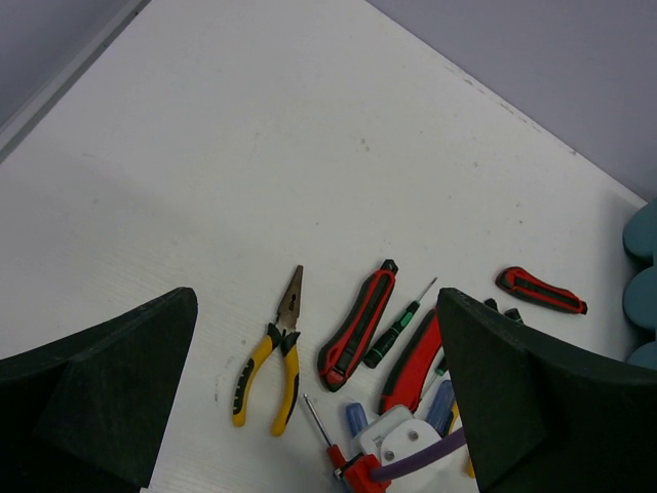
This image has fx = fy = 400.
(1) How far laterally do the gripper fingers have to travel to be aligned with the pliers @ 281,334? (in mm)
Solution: 42 mm to the left
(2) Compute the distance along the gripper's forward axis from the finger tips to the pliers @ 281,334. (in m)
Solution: 0.10 m
